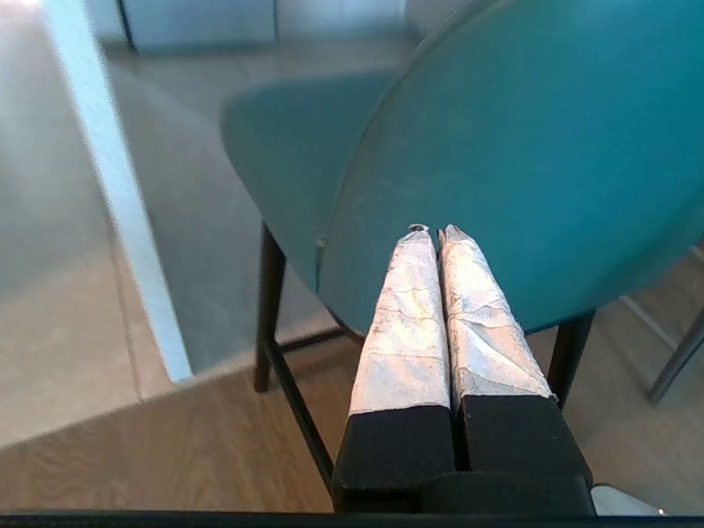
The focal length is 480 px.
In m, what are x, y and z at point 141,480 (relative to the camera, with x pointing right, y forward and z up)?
(-0.350, 0.817, -0.363)

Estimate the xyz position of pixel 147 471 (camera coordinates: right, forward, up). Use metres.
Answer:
(-0.344, 0.827, -0.351)

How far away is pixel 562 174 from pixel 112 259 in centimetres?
119.0

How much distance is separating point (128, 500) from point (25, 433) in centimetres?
23.8

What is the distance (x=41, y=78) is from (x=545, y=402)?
222.2 centimetres

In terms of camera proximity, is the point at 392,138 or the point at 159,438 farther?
the point at 159,438

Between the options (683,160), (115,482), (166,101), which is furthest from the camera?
(166,101)

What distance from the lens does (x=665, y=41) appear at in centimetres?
18.8

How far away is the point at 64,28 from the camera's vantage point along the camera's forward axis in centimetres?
55.3

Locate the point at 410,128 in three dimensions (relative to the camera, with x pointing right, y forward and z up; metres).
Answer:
(0.030, 0.238, 0.068)

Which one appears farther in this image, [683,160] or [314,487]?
[314,487]

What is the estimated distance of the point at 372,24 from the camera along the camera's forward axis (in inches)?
95.43

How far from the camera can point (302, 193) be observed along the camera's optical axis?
43.5 cm

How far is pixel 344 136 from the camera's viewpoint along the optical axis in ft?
1.652

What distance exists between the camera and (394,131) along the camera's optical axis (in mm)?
244

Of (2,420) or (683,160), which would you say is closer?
(683,160)

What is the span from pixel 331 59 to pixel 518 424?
237.5 centimetres

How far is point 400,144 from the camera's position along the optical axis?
24.7 centimetres

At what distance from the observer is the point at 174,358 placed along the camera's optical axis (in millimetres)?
917

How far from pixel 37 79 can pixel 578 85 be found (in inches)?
83.69

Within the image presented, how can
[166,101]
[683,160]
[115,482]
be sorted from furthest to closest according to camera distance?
[166,101] → [115,482] → [683,160]

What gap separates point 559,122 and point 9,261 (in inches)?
52.02

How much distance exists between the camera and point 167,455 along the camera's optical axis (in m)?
0.849
